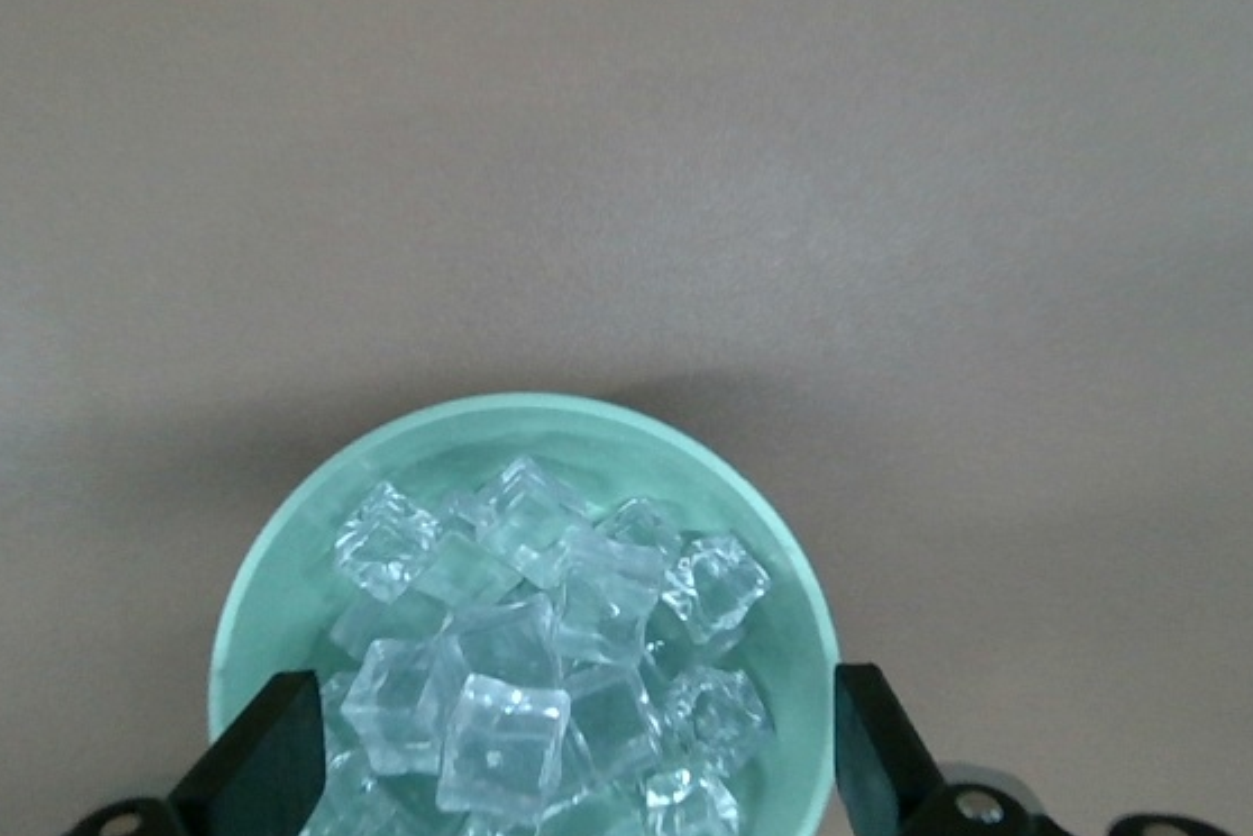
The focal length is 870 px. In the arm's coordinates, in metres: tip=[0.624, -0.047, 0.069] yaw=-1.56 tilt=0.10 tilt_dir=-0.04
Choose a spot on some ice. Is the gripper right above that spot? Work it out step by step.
Ice: pixel (504, 729)
Going straight down, the gripper lands at: (588, 616)
Offset right in the picture ≈ -0.020 m
Offset up in the picture ≈ -0.026 m
Picture right, in the arm's axes = (cos(yaw), sin(yaw)) = (cos(-1.56), sin(-1.56)) = (0.011, -1.000)
Picture up, in the arm's axes = (-sin(yaw), cos(yaw)) = (1.000, 0.011)
Move = offset right × picture right + offset up × picture up = -0.020 × (0.011, -1.000) + (-0.026) × (1.000, 0.011) = (-0.026, 0.020) m
New position = tip + move = (0.624, -0.047) + (-0.026, 0.020) = (0.598, -0.027) m
Length of the move = √((-0.026)² + 0.020²) = 0.033 m
Lined up (within 0.02 m)? 0.033 ≥ 0.02, so no
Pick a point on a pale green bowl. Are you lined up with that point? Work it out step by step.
Pale green bowl: pixel (614, 452)
Going straight down, the gripper lands at: (588, 616)
Offset right in the picture ≈ 0.006 m
Offset up in the picture ≈ 0.040 m
Picture right, in the arm's axes = (cos(yaw), sin(yaw)) = (cos(-1.56), sin(-1.56)) = (0.011, -1.000)
Picture up, in the arm's axes = (-sin(yaw), cos(yaw)) = (1.000, 0.011)
Move = offset right × picture right + offset up × picture up = 0.006 × (0.011, -1.000) + 0.040 × (1.000, 0.011) = (0.040, -0.006) m
New position = tip + move = (0.624, -0.047) + (0.040, -0.006) = (0.664, -0.053) m
Length of the move = √(0.040² + (-0.006)²) = 0.040 m
Lined up (within 0.02 m)? 0.040 ≥ 0.02, so no
